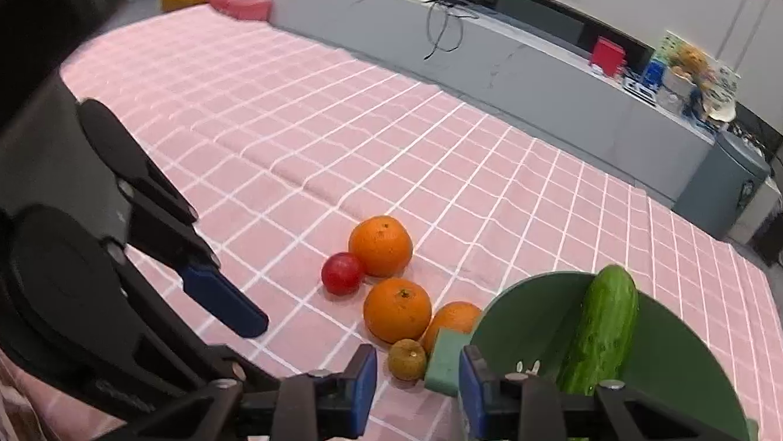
Order the cucumber at <602, 341> and the small red fruit at <343, 272> by distance to the camera: which is closest?
Answer: The cucumber
Tell me if the small red fruit at <343, 272> would slide into a 0.051 metres opening without touching the sides. (yes/no)
Answer: Yes
How far does the camera sit from the green bowl at <528, 326>?
Answer: Roughly 0.261 metres
